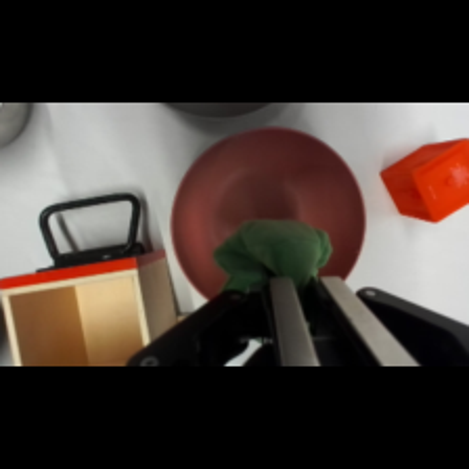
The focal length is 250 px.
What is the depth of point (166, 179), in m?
0.275
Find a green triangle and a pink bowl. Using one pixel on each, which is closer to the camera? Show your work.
Green triangle: pixel (275, 254), depth ≈ 13.0 cm
Pink bowl: pixel (315, 172), depth ≈ 24.6 cm
Compare the depths: 13.0 < 24.6
Closer to the camera: green triangle
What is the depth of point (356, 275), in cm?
30.4
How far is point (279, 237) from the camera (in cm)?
13.5
